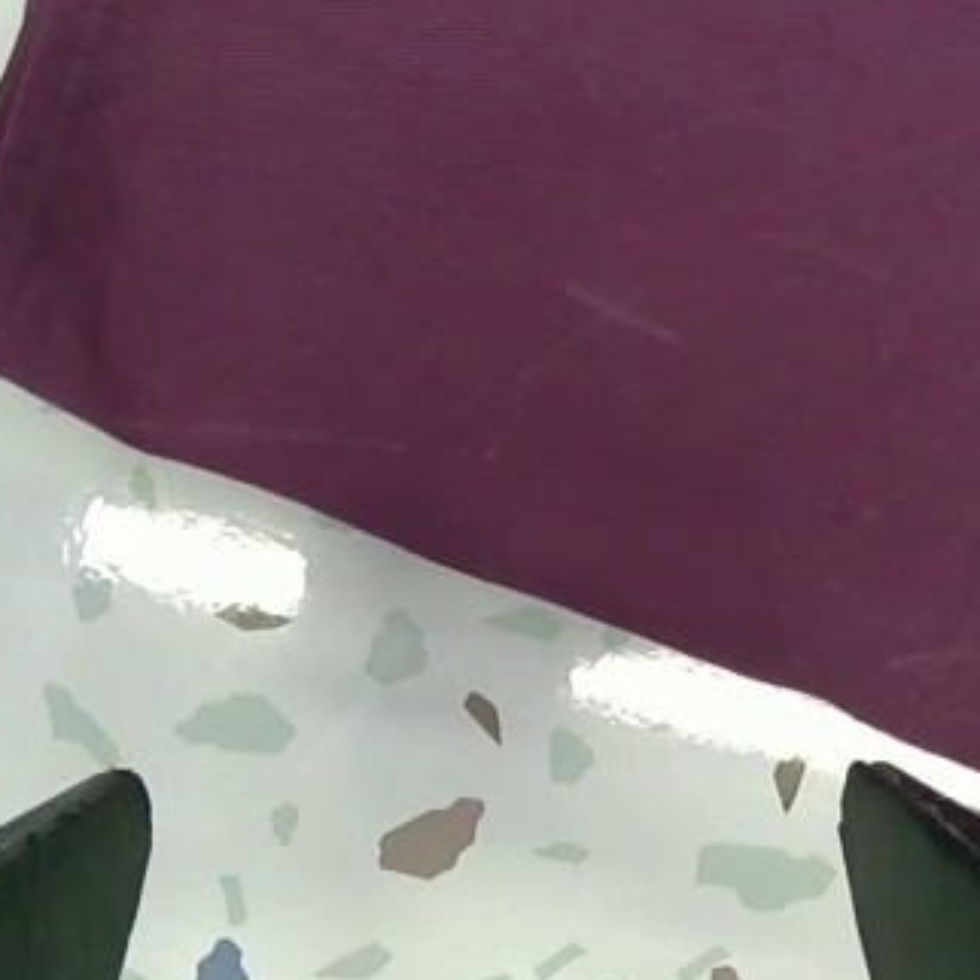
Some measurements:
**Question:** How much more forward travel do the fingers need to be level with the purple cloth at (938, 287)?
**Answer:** About 8.7 centimeters.

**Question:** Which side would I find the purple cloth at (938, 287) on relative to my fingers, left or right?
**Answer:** Right.

